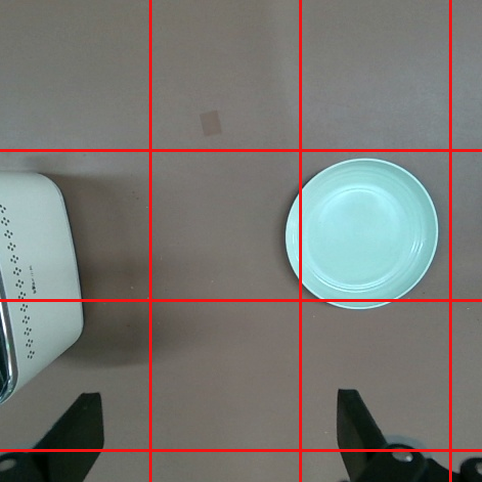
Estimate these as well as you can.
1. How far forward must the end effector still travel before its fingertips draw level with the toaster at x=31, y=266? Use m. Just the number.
0.275
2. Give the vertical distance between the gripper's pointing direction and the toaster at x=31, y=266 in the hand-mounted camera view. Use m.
0.020 up
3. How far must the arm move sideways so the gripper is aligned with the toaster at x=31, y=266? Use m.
0.230 left
